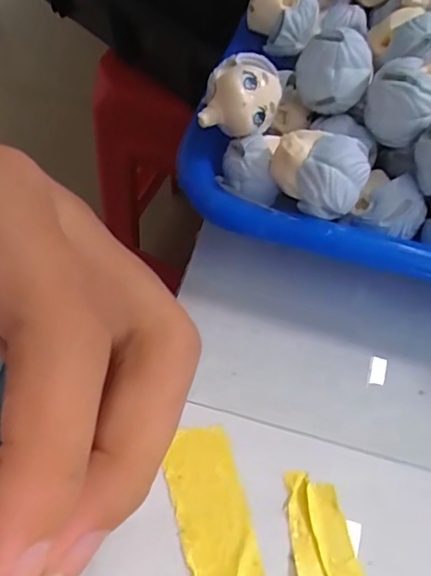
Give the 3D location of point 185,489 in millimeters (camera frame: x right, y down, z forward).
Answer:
(-9, 59, 144)

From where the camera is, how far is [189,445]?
5.95 inches

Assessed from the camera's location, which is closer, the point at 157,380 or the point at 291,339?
the point at 157,380

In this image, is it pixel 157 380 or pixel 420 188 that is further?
pixel 420 188

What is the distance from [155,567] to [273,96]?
13.9 cm

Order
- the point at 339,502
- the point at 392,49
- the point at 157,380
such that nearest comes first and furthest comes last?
the point at 157,380 → the point at 339,502 → the point at 392,49

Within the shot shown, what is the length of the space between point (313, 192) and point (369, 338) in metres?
0.051

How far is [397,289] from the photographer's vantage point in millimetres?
161

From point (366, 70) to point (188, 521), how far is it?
144 millimetres

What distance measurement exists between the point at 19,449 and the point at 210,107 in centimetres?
12.1

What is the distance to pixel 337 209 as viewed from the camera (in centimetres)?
15.3

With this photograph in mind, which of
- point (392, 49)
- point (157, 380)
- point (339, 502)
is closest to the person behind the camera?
point (157, 380)

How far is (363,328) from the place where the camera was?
16.7 centimetres

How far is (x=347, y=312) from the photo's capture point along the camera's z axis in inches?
6.59

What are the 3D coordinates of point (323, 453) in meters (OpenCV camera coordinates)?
(0.032, 0.049, 0.150)

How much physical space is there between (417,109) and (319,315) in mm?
66

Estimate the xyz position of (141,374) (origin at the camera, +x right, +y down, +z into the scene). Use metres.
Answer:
(-0.014, 0.016, 0.095)

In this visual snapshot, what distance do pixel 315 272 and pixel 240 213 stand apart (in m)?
0.030

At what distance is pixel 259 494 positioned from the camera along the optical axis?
14.4 centimetres

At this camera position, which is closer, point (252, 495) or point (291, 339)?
point (252, 495)

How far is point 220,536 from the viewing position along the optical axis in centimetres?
13.8

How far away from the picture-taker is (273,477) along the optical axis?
0.482 feet

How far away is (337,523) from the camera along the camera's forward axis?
140 mm
